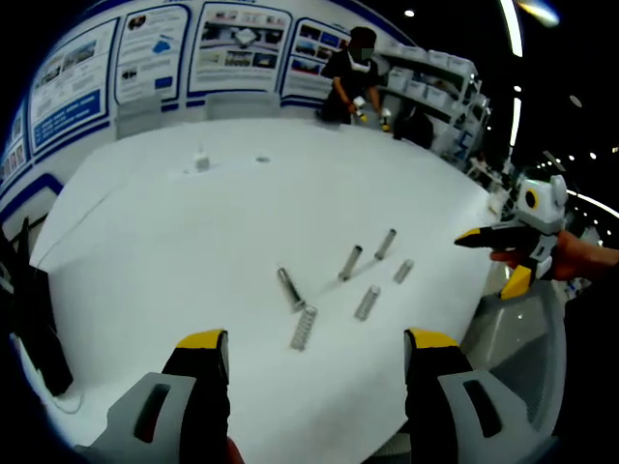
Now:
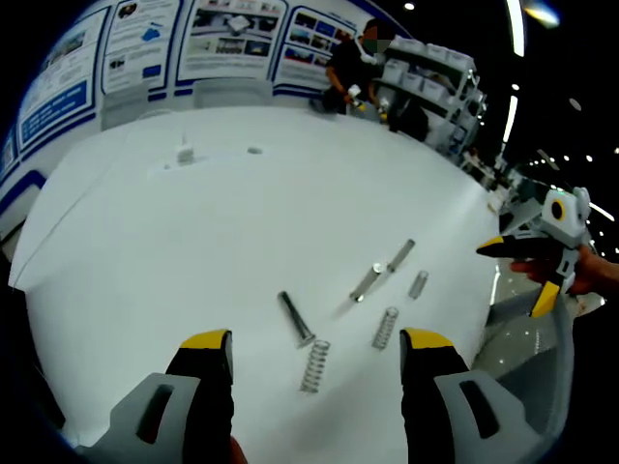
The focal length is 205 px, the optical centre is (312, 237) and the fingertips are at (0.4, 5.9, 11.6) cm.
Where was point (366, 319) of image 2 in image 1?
[351, 295]
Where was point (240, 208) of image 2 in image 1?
[249, 206]
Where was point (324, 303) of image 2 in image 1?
[316, 278]
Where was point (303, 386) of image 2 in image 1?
[292, 343]
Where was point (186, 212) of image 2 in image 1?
[203, 209]
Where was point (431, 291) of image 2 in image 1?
[416, 278]
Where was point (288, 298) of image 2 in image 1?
[286, 272]
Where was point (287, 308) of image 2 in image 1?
[285, 280]
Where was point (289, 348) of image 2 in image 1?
[284, 314]
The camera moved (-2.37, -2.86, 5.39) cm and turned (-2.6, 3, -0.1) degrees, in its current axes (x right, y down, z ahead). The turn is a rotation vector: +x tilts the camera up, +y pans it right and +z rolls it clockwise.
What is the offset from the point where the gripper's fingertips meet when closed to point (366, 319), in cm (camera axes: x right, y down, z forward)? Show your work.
In image 1: (351, 295)
Lens distortion: too large to triangulate
Estimated depth ≈ 21.7 cm
Right of the camera ≈ 6.1 cm
Down from the camera ≈ 9.5 cm
Offset = (right, down, depth) - fingertips = (6.1, 9.5, 21.7) - (0.4, 5.9, 11.6) = (5.7, 3.6, 10.1) cm
Between the fingers? no
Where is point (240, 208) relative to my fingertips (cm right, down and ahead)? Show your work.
In image 1: (249, 206)
Lens distortion: small
With the camera's turn undone = (249, 206) rotated by (2.6, -3, 0.1) degrees = (237, 196)
Disparity in y = 196 - 208 = -12 px
Pixels from centre = 196 - 237 = -41 px
Depth = (focal length * move down - pixels from centre * move ahead) / disparity = (205 * (-2.86) - (-41) * 5.39) / (-12) = (-586.3 - (-220.99)) / (-12) = -365.31 / (-12) = 30.4 cm
Right of the camera ≈ -11.3 cm
Down from the camera ≈ -4.5 cm
Offset = (right, down, depth) - fingertips = (-11.3, -4.5, 30.4) - (0.4, 5.9, 11.6) = (-11.7, -10.4, 18.8) cm
Between the fingers? no
